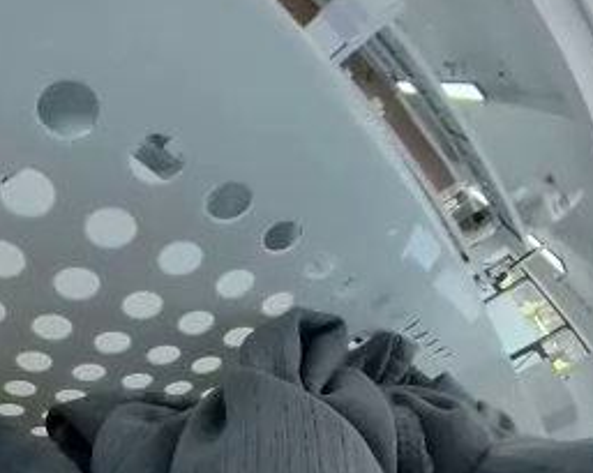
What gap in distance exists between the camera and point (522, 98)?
11.206 feet

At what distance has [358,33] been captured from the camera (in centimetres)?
221.5

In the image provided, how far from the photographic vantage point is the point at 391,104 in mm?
6988

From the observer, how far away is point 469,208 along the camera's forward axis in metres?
2.74

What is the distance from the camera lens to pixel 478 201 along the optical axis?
8.948ft

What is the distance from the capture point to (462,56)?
398.6 cm

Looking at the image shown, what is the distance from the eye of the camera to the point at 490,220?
274.6 centimetres
